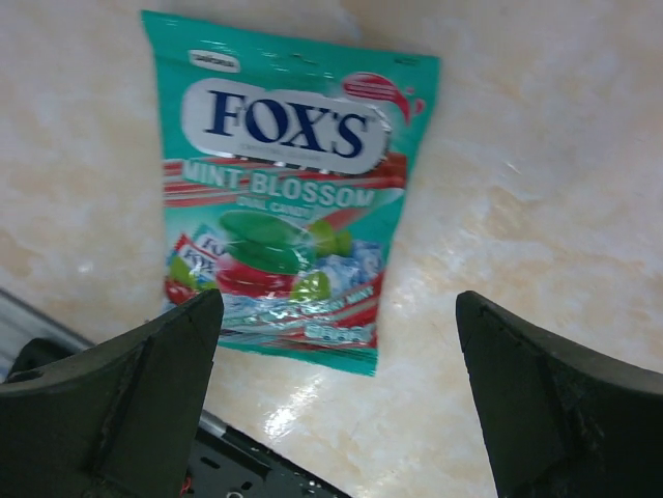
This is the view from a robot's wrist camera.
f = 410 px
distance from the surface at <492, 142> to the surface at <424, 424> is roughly 7.8 inches
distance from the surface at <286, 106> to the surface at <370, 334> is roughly 5.2 inches
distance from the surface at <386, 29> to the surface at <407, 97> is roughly 1.3 inches
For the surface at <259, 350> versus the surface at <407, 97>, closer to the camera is the surface at <407, 97>.
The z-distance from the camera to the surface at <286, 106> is 7.3 inches.
